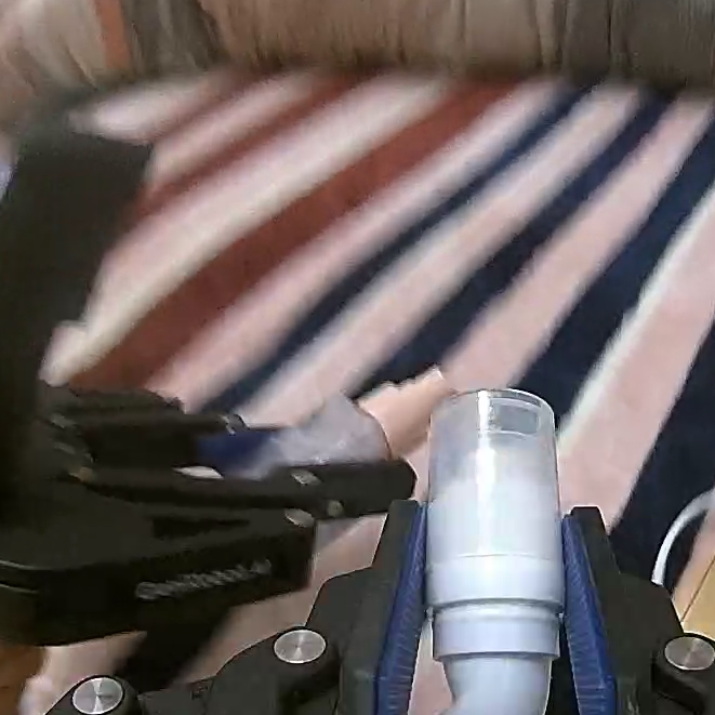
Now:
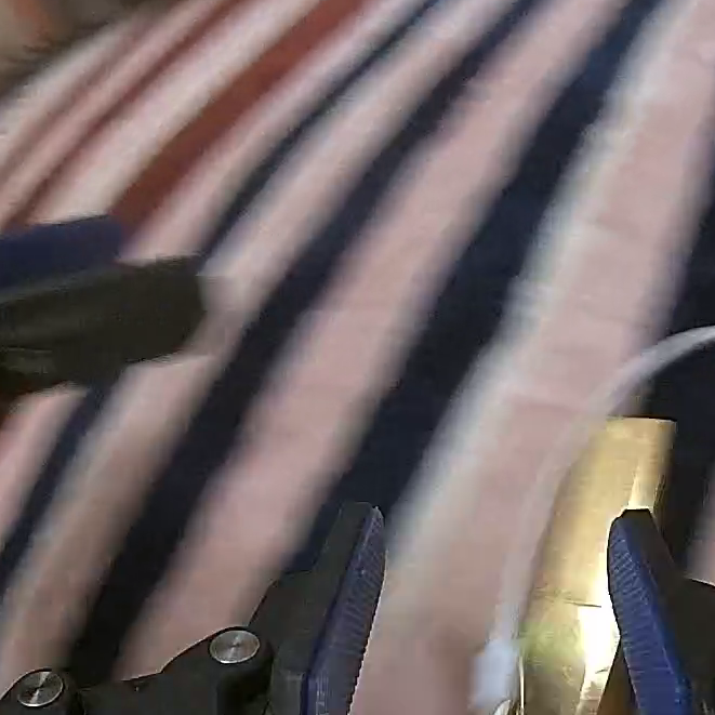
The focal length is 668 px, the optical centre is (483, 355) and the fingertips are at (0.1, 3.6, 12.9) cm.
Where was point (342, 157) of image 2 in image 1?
[420, 292]
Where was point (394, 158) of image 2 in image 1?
[466, 303]
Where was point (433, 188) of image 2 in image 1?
[497, 335]
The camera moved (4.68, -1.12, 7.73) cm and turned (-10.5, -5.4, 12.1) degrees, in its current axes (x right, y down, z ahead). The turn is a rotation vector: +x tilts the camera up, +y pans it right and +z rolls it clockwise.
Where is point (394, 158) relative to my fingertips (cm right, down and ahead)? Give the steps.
In image 1: (466, 303)
Lens distortion: small
Corrected for the turn = (466, 303) rotated by (10.5, 5.4, -12.1) degrees = (505, 176)
Parallax in x = 505 − 394 = 111 px
Pixels from centre = 505 − 483 = 22 px
Depth = (focal length × move right − pixels from centre × move ahead) / parallax = (668 × 4.68 − 22 × 7.73) / 111 = (3126.24 − 170.06) / 111 = 2956.18 / 111 = 26.6 cm
Right of the camera ≈ -3.7 cm
Down from the camera ≈ -8.2 cm
From the fingertips = (right, down, depth) − fingertips = (-3.7, -8.2, 26.6) − (0.1, 3.6, 12.9) = (-3.8, -11.8, 13.7) cm
Would closing now pinch that exact spot? no
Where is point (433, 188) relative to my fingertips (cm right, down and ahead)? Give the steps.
In image 1: (497, 335)
Lens distortion: small
Corrected for the turn = (497, 335) rotated by (10.5, 5.4, -12.1) degrees = (543, 201)
Parallax in x = 543 − 433 = 110 px
Pixels from centre = 543 − 483 = 60 px
Depth = (focal length × move right − pixels from centre × move ahead) / parallax = (668 × 4.68 − 60 × 7.73) / 110 = (3126.24 − 463.8) / 110 = 2662.44 / 110 = 24.2 cm
Right of the camera = (x − centre x) × depth / focal length = (433 − 483) × 24.2 / 668 = -1.8 cm
Down from the camera = (y − centre y) × depth / focal length = (188 − 355) × 24.2 / 668 = -6.0 cm
From the fingertips = (right, down, depth) − fingertips = (-1.8, -6.0, 24.2) − (0.1, 3.6, 12.9) = (-1.9, -9.6, 11.3) cm
Would closing now pinch that exact spot? no
